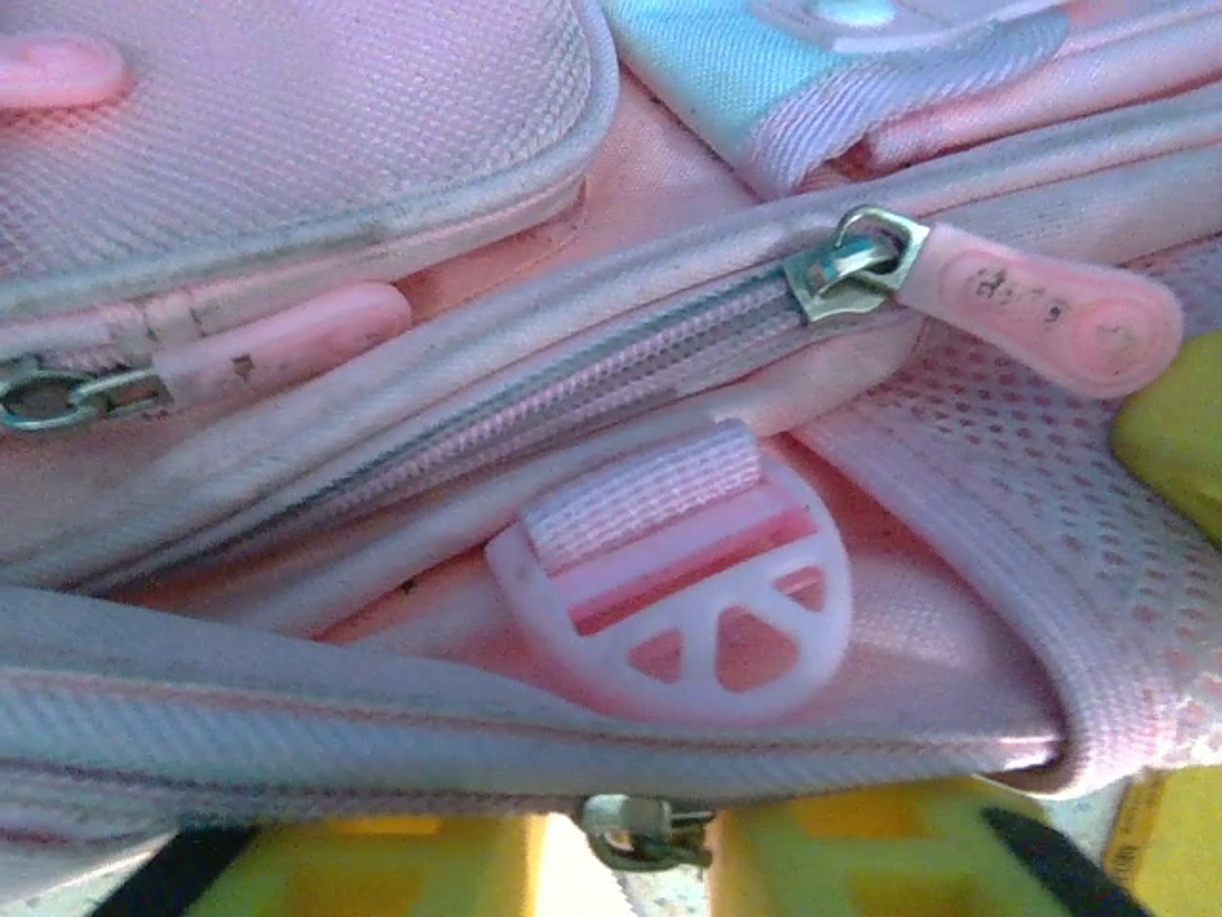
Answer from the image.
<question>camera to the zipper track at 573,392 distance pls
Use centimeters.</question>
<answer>8.3</answer>
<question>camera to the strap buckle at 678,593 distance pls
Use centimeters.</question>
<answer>7.6</answer>
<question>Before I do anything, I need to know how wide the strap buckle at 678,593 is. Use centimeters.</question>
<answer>3.4</answer>
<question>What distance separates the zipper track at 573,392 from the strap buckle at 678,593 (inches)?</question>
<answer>1.0</answer>
